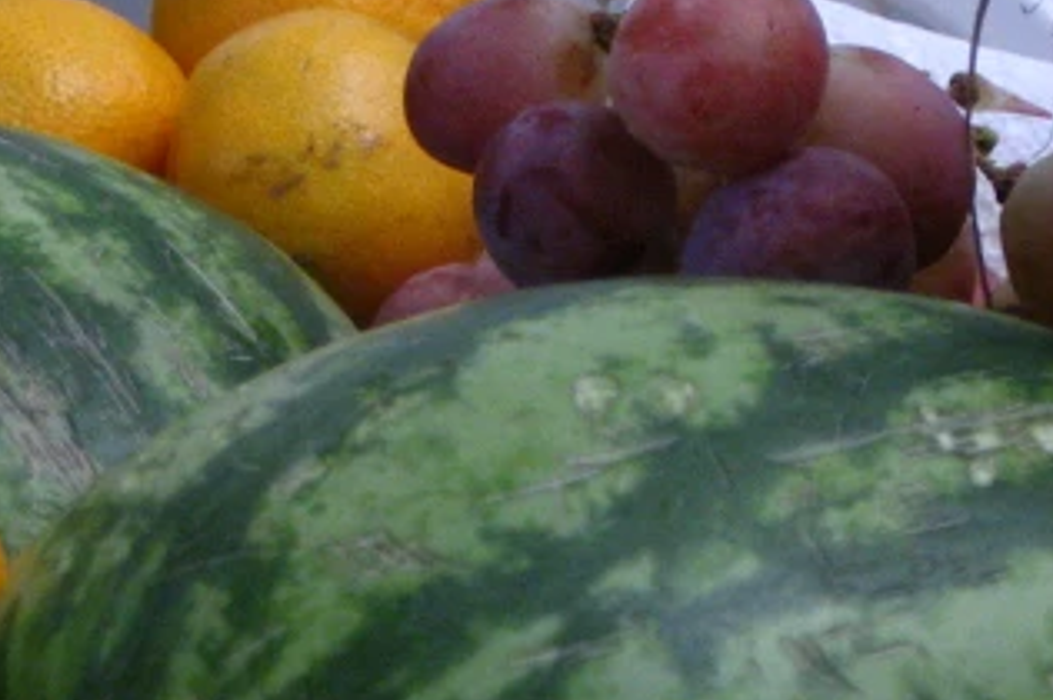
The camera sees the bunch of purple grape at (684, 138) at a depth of 492 mm.
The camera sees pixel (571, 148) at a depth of 503 mm.
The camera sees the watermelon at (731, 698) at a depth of 383 mm.
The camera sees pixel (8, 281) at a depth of 531 mm.
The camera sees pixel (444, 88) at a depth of 540 mm.
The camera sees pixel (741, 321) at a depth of 417 mm.
